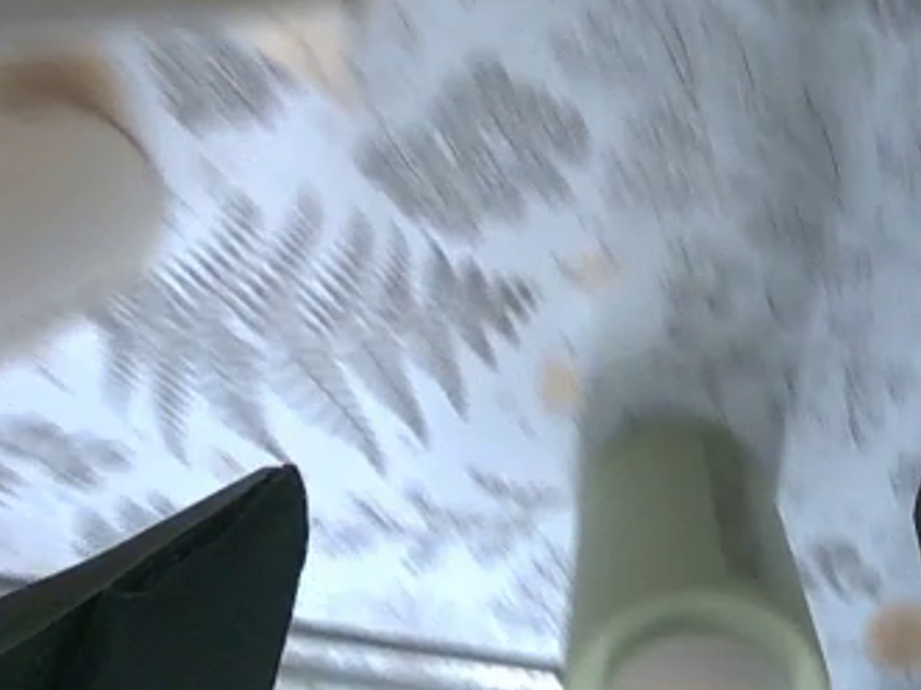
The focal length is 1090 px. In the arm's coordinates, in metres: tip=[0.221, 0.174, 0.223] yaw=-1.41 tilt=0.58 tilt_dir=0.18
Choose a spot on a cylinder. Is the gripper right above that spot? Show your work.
Cylinder: at (680, 591)
Where the gripper would land: (628, 216)
Error right in the image ≈ 0.013 m
Error up in the image ≈ -0.073 m
Image right, in the arm's axes = (cos(yaw), sin(yaw)) = (cos(-1.41), sin(-1.41)) = (0.160, -0.987)
Image up, in the arm's axes = (-sin(yaw), cos(yaw)) = (0.987, 0.160)
Move = error right × image right + error up × image up = 0.013 × (0.160, -0.987) + (-0.073) × (0.987, 0.160) = (-0.070, -0.025) m
Goal = tip + move = (0.221, 0.174) + (-0.070, -0.025) = (0.151, 0.149) m
Length of the move = √((-0.070)² + (-0.025)²) = 0.074 m
Lined up (within 0.02 m)? 0.074 ≥ 0.02, so no
